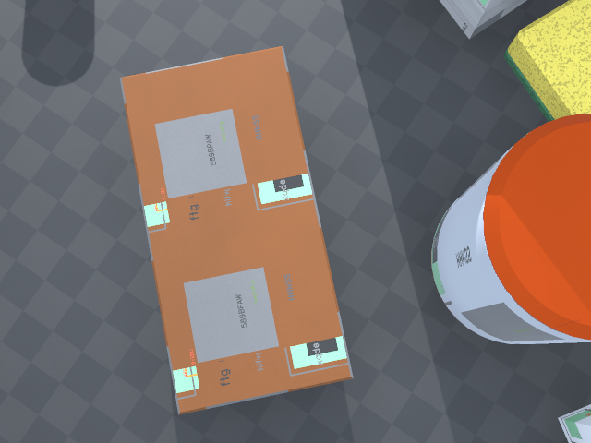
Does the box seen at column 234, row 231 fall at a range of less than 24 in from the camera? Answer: Yes
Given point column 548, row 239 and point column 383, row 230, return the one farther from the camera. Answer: Point column 383, row 230, it's more distant.
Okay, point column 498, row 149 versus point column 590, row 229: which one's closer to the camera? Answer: Point column 590, row 229 is closer to the camera.
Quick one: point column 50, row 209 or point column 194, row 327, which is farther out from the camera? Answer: I think point column 50, row 209.
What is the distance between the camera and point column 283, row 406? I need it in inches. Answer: Estimated at 14 in.
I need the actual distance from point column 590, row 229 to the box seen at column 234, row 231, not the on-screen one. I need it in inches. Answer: The distance is about 5 in.
